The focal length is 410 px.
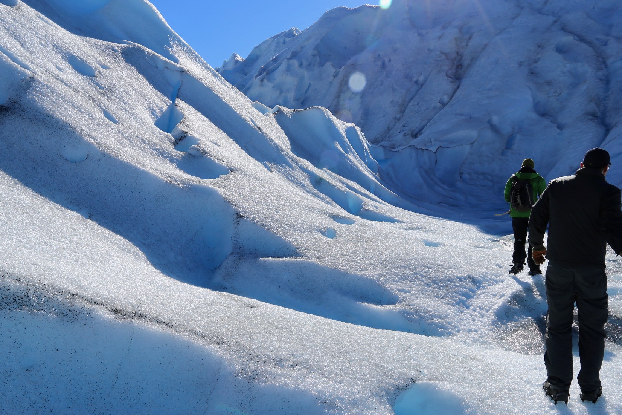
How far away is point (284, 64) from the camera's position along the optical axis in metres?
32.1

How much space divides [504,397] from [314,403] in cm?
132

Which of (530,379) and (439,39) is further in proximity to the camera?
(439,39)

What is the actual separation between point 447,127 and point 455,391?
17260 mm

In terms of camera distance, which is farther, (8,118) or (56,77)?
(56,77)

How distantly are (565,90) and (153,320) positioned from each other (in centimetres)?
2052

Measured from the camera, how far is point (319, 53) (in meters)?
30.9

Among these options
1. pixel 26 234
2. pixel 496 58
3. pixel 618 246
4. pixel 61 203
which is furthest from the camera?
pixel 496 58

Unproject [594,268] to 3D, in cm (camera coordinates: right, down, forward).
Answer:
(188, 40, 268)

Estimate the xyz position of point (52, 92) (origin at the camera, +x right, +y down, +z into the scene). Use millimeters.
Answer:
(-3453, -1537, 5520)

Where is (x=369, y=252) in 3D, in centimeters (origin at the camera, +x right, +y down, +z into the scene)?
(78, 59, 542)

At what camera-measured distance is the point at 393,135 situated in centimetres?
2147

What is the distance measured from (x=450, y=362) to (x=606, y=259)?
5.37 m

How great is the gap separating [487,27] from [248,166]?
20.9 metres

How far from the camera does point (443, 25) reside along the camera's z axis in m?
25.4

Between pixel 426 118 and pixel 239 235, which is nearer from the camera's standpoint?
pixel 239 235

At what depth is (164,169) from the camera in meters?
5.67

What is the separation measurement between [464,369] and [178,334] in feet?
6.96

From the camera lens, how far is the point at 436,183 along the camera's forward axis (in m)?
16.6

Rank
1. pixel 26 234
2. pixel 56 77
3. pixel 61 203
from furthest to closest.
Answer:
pixel 56 77, pixel 61 203, pixel 26 234

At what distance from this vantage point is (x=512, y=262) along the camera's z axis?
5.99m

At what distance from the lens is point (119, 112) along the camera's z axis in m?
6.36

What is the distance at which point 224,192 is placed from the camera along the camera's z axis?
5590mm
